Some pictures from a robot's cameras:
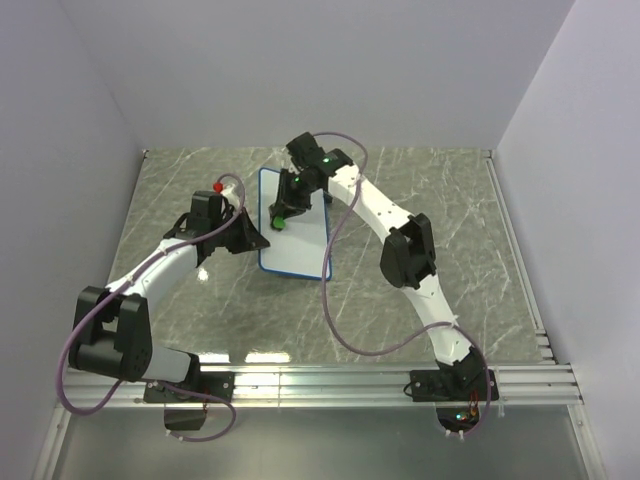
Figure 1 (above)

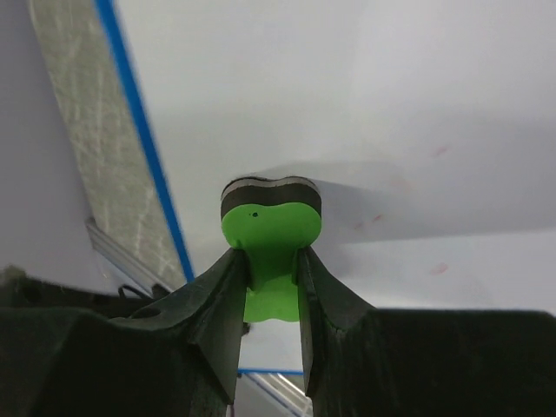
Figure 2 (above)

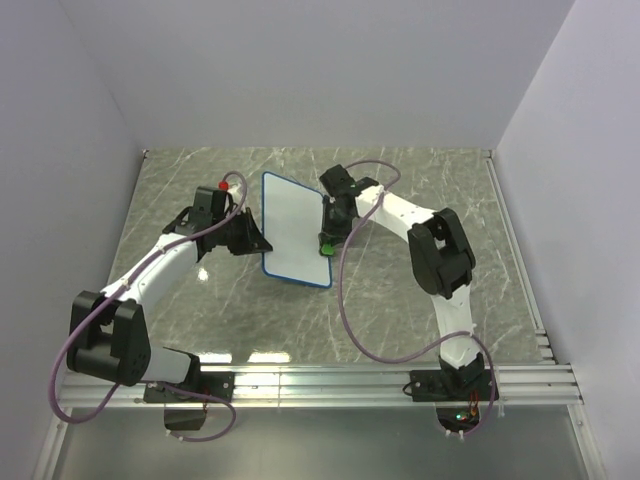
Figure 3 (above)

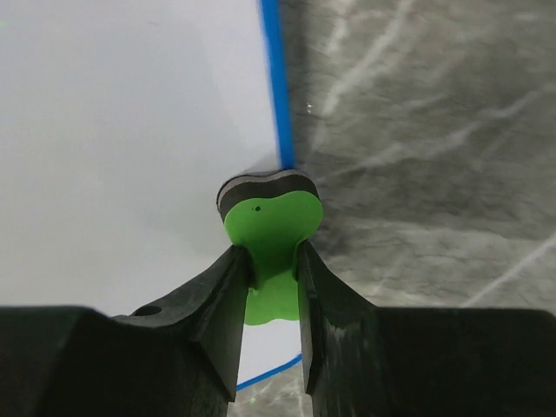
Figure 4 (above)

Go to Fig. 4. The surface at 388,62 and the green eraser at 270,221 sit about 3 inches from each other.
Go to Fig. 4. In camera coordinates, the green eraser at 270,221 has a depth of 5 inches.
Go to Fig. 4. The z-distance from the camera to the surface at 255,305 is 6 inches.
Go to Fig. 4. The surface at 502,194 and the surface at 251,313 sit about 5 inches from each other.
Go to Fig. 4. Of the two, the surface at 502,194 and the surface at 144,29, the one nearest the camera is the surface at 144,29.
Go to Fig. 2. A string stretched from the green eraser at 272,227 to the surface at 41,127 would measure 21 inches.
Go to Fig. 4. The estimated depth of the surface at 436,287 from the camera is 7 inches.
